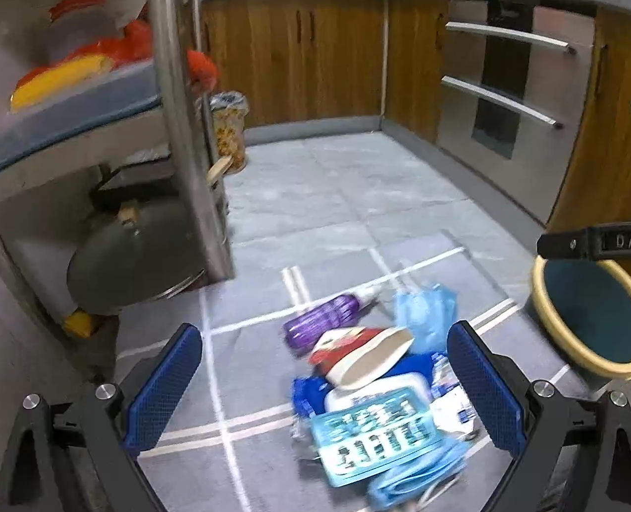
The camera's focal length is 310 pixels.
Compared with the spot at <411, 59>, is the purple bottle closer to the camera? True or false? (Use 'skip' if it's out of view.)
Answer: true
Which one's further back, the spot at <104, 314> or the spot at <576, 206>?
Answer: The spot at <576, 206> is more distant.
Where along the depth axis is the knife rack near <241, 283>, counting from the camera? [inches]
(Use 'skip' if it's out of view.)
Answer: skip
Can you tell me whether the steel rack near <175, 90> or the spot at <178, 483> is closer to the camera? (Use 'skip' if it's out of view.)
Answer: Should be the spot at <178, 483>.
